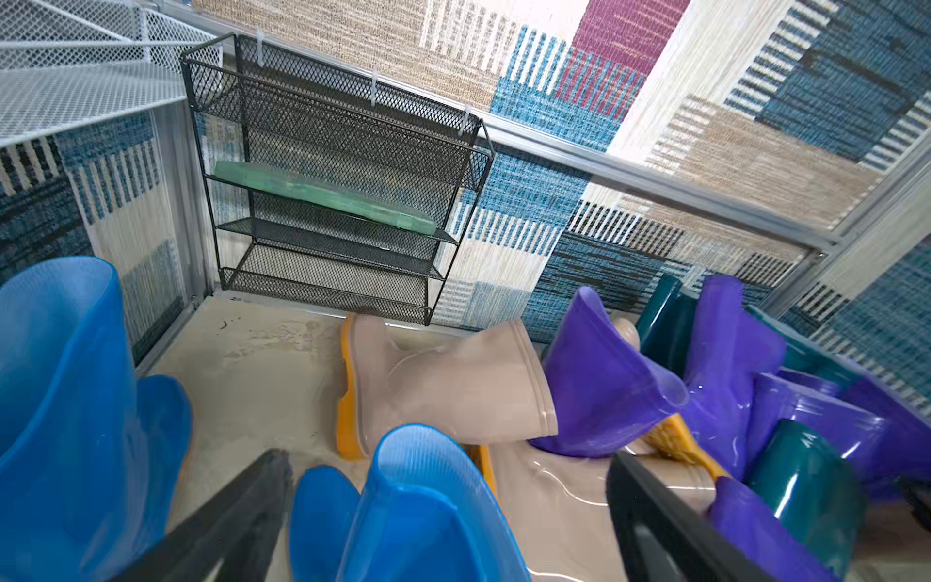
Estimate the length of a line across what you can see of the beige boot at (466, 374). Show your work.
Physical size ≈ 25.4 cm
Edges: (348, 387), (540, 366)
Size in the image = sqrt((540 - 348)^2 + (387 - 366)^2) = 193 px
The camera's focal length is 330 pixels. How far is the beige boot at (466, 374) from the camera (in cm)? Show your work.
Depth = focal length * physical size / size in the image = 330 * 25.4 / 193 = 43.4 cm
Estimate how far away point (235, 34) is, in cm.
39.3
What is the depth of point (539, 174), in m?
0.560
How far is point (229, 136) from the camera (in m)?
0.479
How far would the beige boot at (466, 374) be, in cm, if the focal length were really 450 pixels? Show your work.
Depth = focal length * physical size / size in the image = 450 * 25.4 / 193 = 59.2 cm
